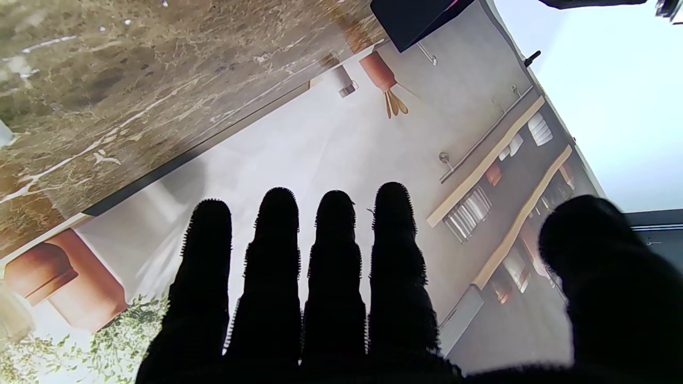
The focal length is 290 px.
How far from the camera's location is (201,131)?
42.7cm

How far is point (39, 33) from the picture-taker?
5.34 inches

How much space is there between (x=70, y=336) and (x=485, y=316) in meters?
0.878

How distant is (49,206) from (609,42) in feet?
4.459

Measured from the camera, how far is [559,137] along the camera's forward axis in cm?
100.9

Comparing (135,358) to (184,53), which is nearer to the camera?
(184,53)

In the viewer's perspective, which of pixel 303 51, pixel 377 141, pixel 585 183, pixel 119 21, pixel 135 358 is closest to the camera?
pixel 119 21

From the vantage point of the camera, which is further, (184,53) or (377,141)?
(377,141)

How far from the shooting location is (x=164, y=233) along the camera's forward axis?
1.678 ft

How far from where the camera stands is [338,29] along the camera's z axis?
1.328 ft

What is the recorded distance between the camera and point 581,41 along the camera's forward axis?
89.6cm

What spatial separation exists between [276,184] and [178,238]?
20.7 centimetres

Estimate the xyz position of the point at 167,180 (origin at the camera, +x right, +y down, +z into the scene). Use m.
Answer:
(-0.295, -0.019, 0.522)

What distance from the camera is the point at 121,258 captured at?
47.8cm

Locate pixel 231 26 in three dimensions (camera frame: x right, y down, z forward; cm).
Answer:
(-8.0, -13.3, 23.4)

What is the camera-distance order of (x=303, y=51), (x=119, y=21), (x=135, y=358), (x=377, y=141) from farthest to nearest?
(x=377, y=141) → (x=135, y=358) → (x=303, y=51) → (x=119, y=21)

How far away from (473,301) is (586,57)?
0.862 metres

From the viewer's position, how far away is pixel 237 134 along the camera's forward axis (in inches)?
23.29

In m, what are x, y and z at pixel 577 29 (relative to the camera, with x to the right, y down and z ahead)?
(0.756, -0.495, 0.881)

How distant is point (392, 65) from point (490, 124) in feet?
1.161

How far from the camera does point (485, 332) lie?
0.762m

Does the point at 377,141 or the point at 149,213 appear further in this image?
the point at 377,141

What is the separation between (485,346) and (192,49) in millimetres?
896
